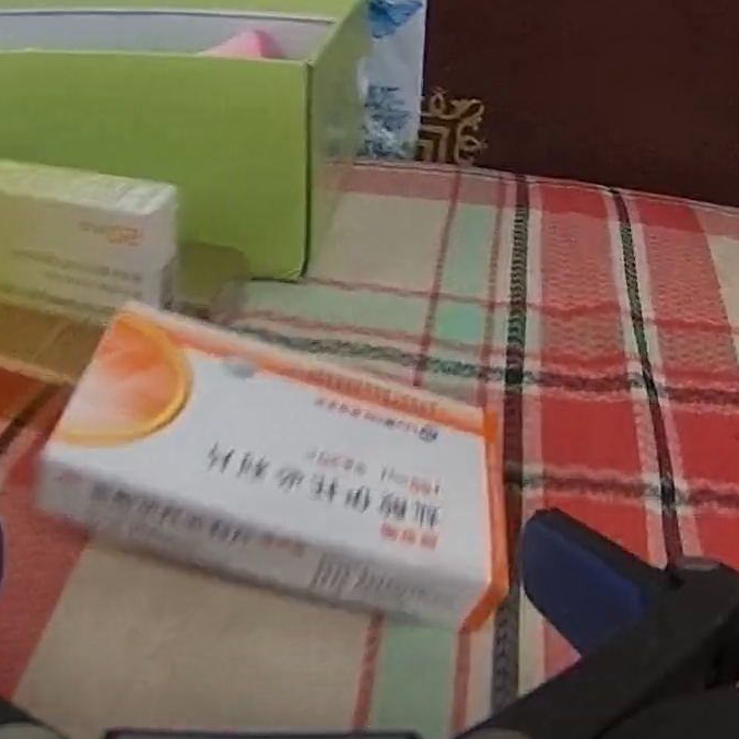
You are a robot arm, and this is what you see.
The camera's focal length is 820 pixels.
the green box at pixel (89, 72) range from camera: 28.1 cm
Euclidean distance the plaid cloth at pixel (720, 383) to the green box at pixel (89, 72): 25.5 cm
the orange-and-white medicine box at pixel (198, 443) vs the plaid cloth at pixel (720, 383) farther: the plaid cloth
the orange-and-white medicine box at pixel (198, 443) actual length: 11.2 cm
